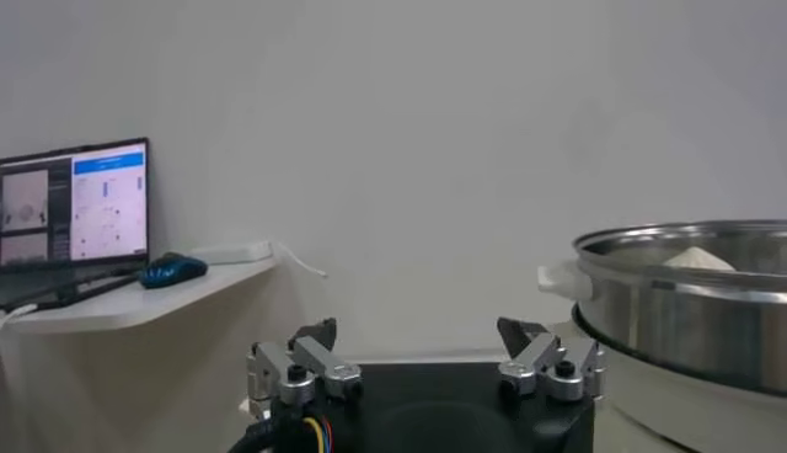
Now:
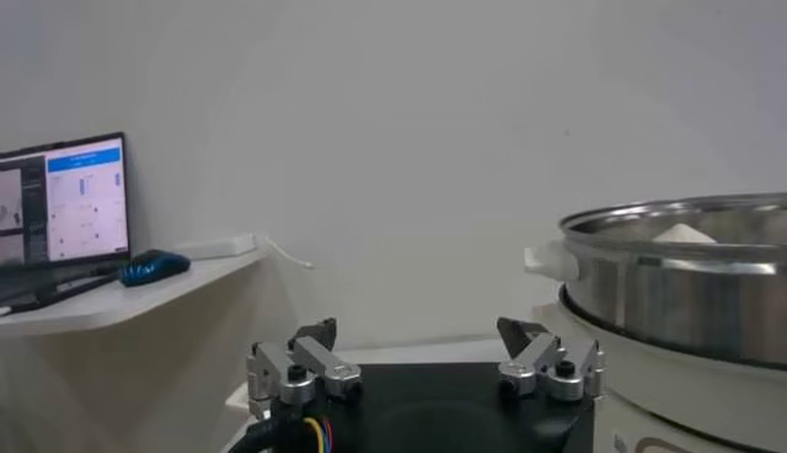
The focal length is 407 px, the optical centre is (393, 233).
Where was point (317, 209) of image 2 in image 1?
[332, 219]
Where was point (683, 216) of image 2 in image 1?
[697, 239]
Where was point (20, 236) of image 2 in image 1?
[44, 235]
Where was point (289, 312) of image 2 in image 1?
[300, 318]
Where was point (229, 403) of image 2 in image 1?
[241, 408]
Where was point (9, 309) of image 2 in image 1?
[34, 307]
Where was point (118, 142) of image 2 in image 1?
[142, 146]
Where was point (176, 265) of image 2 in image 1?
[194, 269]
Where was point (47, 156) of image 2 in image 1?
[74, 159]
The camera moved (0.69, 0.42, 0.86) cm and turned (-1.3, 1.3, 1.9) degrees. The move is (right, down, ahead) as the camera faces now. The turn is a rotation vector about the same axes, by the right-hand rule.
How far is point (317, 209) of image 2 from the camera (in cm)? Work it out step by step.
Same point in image 1: (332, 219)
Lens distortion: small
With the camera's turn undone = (332, 219) rotated by (1.3, -1.3, -1.9) degrees = (322, 212)
Shift in x = 322 - 317 = 5 px, too small to triangulate
Estimated depth ≈ 72.5 cm
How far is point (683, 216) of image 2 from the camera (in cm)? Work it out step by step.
Same point in image 1: (697, 239)
Lens distortion: small
With the camera's turn undone = (697, 239) rotated by (1.3, -1.3, -1.9) degrees = (683, 220)
Shift in y = 220 - 216 = 4 px, too small to triangulate
Estimated depth ≈ 45.8 cm
